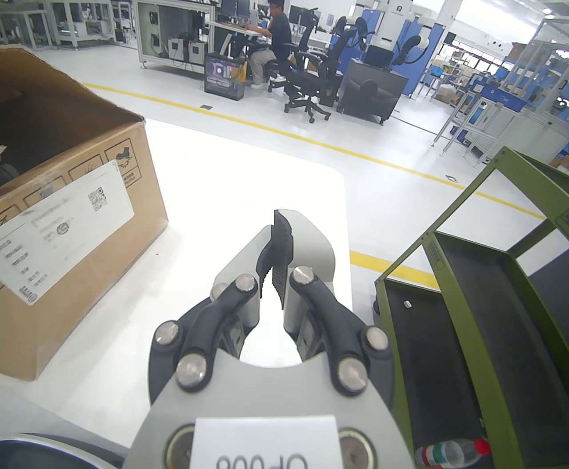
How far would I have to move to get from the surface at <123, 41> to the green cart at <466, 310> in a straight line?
~248 inches.
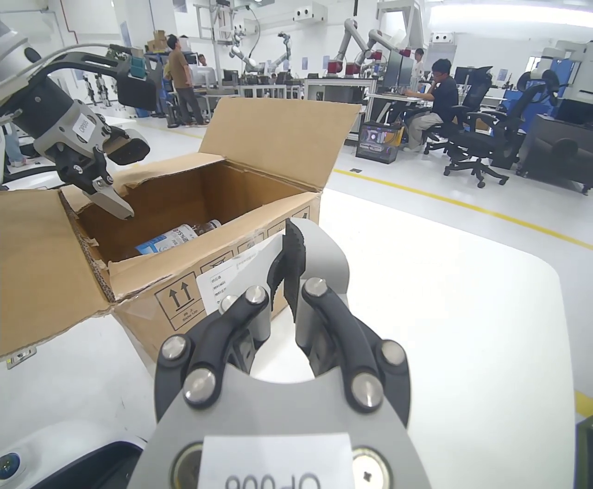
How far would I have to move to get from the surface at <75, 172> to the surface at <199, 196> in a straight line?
~8 inches.
